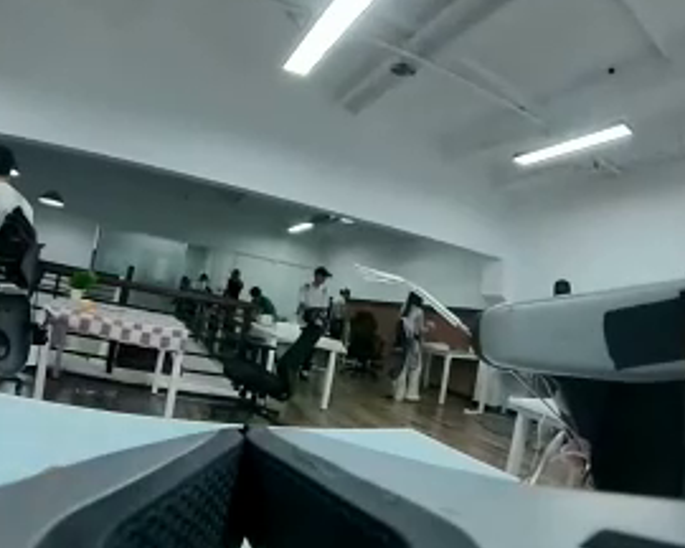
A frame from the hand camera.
quick check: the spot at pixel <26, 389> or the spot at pixel <478, 181> closer to cam? Reply in plain English.

The spot at pixel <26, 389>, it seems.

How far apart, point to point, are the spot at pixel <313, 343> and the spot at pixel <579, 209> in feet? Reply in plain English.

About 12.4 feet.

Say how far the spot at pixel <135, 435> is from the spot at pixel <29, 6>. [feet] Reply in plain English.

It comes to 14.1 feet.

Depth to the spot at pixel <135, 435>, please. [feet] Reply in plain English.

The camera is 2.2 feet from the spot at pixel <135, 435>.

Find the real distance, not the image one, between the spot at pixel <478, 181> and the spot at pixel <26, 389>. [feet] Reply in plain English.

That's roughly 18.2 feet.

Tell me the distance between the camera and the spot at pixel <511, 24>. [feet] Reply in plain English.

The depth is 9.1 feet.

